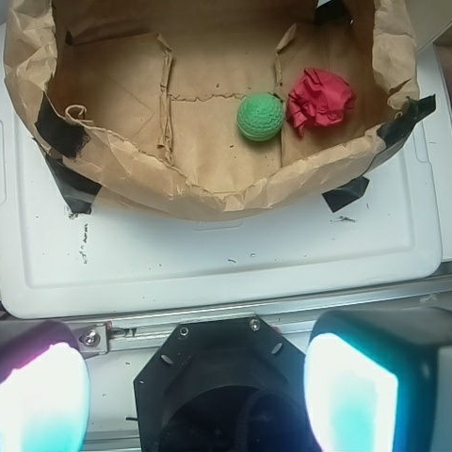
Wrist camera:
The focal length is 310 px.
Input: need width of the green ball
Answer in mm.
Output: I'd put it at 38mm.
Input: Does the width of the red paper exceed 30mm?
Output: Yes.
